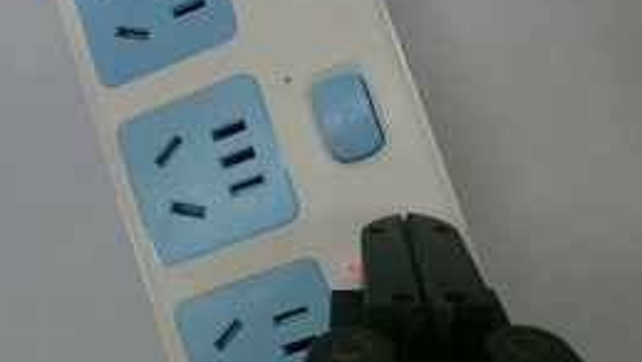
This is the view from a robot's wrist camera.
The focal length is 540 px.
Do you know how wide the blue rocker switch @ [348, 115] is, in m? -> 0.011 m
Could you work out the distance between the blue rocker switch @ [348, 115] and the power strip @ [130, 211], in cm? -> 5.4 cm
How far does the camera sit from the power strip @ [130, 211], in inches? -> 4.7 in
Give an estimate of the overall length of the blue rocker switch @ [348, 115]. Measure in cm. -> 1.9 cm
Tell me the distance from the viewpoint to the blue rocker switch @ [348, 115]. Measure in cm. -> 11.3 cm
